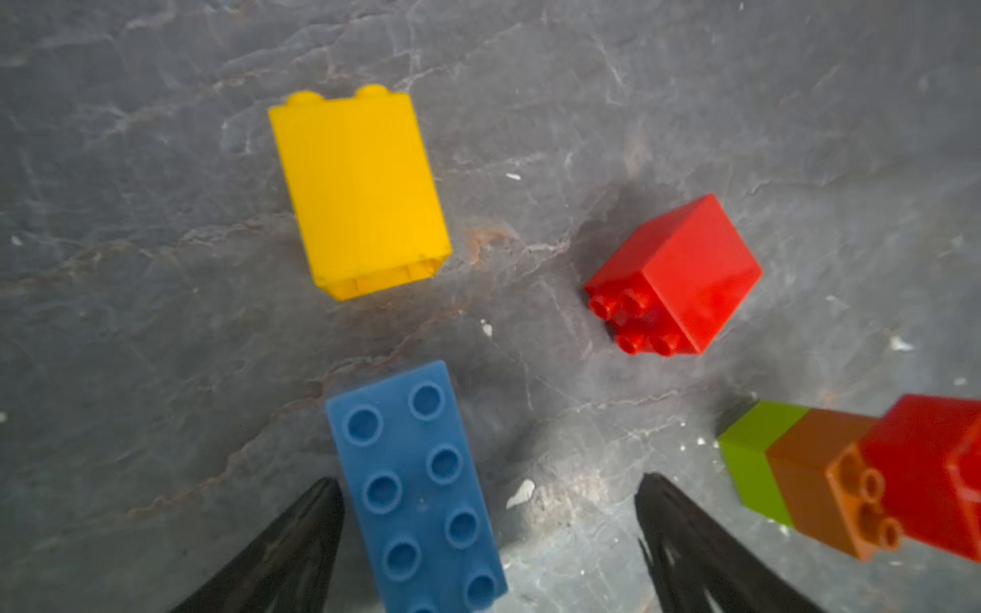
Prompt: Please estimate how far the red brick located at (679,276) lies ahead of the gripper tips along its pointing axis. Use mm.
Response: around 35 mm

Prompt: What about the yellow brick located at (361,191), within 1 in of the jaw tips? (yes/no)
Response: no

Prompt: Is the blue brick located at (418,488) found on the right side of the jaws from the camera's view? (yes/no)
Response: no

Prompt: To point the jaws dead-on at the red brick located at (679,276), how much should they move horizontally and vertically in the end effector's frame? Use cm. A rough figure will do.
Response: 6 cm right, then 5 cm up

